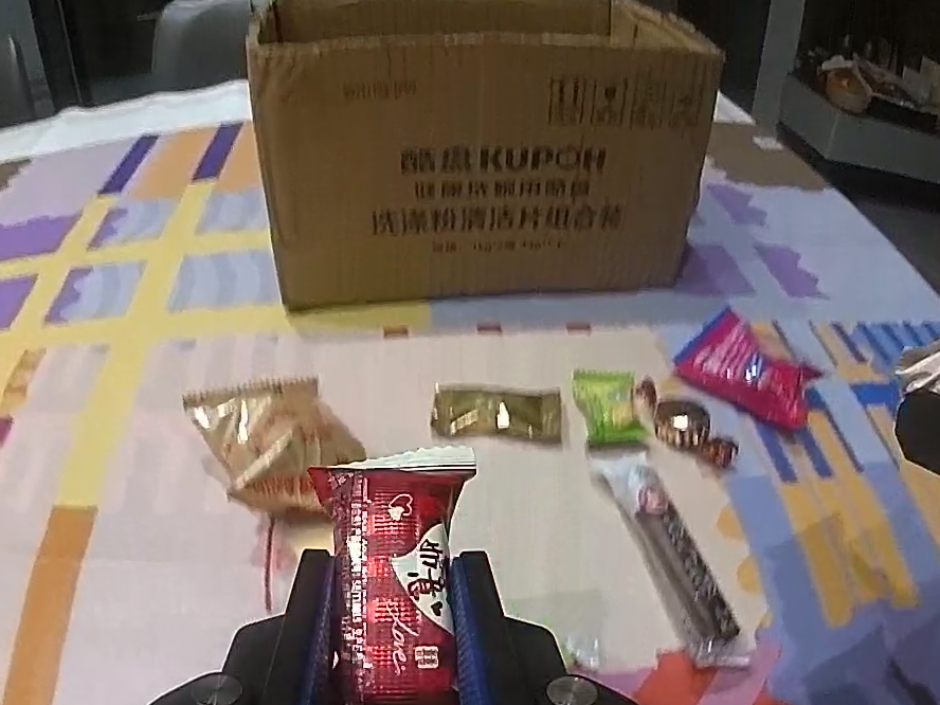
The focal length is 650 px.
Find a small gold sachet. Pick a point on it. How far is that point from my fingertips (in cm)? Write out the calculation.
Where the fingertips would meet: at (391, 575), depth ≈ 13.1 cm
Small gold sachet: at (499, 414), depth ≈ 28.9 cm
Forward = object depth − fingertip depth = 28.9 − 13.1 = 15.8 cm
Right of the fingertips ≈ 4.8 cm
Down from the fingertips ≈ -3.1 cm
Straight-line distance = √(forward² + right² + down²) = √(15.8² + 4.8² + (-3.1)²) = 16.8 cm
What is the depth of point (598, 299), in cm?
36.1
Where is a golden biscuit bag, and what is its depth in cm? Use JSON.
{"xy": [274, 444], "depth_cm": 24.4}
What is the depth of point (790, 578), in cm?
22.9
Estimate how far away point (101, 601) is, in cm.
23.7
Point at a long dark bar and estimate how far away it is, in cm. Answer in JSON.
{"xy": [676, 560], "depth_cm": 22.3}
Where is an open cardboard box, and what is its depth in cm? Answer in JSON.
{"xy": [486, 163], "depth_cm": 29.6}
